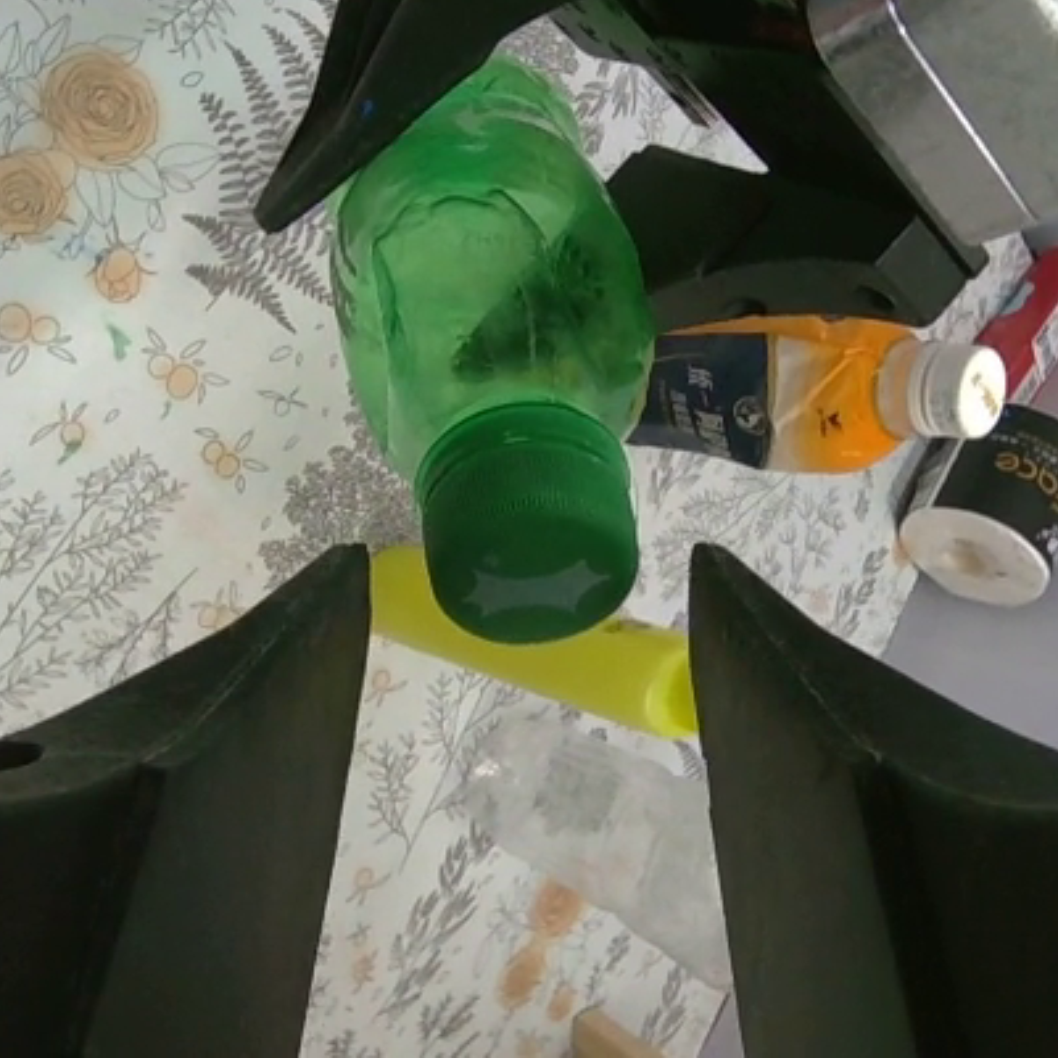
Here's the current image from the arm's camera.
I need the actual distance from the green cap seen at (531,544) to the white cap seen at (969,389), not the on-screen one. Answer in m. approx 0.231 meters
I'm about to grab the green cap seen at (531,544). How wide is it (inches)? Roughly 1.1 inches.
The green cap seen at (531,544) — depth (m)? 0.137 meters, roughly.
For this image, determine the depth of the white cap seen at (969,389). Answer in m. Maybe 0.322 meters.
